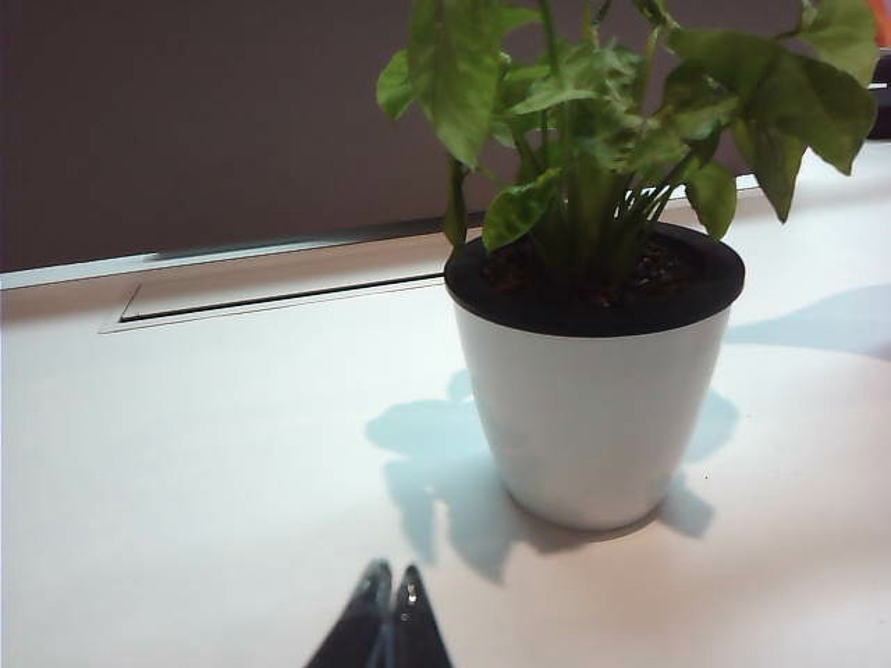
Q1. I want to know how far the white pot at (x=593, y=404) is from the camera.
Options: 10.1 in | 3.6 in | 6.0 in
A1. 10.1 in

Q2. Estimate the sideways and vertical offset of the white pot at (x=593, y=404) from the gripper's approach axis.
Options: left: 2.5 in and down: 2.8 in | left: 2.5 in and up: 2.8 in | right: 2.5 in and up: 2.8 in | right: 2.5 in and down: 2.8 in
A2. right: 2.5 in and down: 2.8 in

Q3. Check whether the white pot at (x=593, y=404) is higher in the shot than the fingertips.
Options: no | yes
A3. yes

